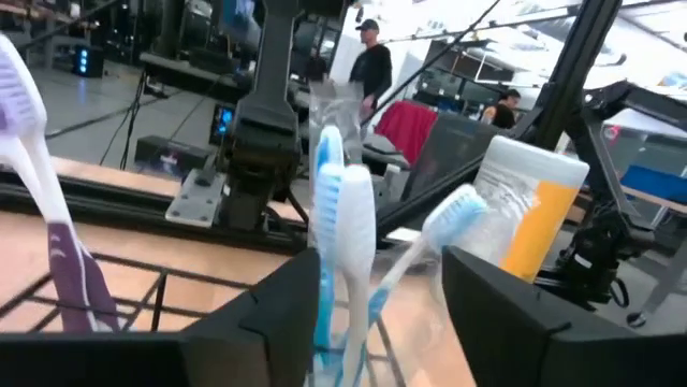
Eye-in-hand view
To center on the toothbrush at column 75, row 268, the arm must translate left.
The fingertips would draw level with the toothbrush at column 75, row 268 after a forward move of 0.9 inches.
